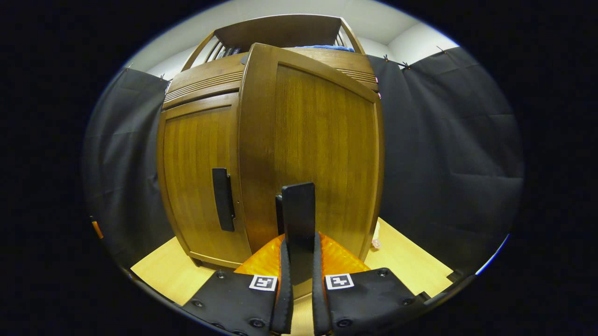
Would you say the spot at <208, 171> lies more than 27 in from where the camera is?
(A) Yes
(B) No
B
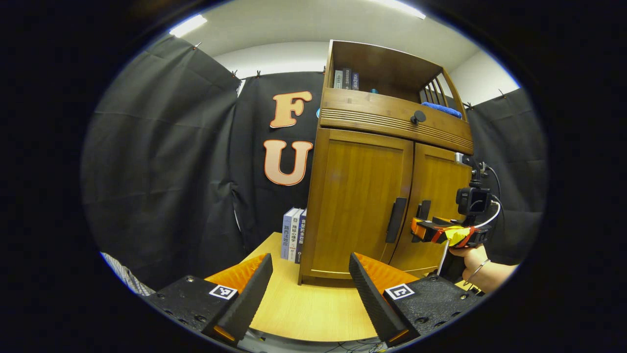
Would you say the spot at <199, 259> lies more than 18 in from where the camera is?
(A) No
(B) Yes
B
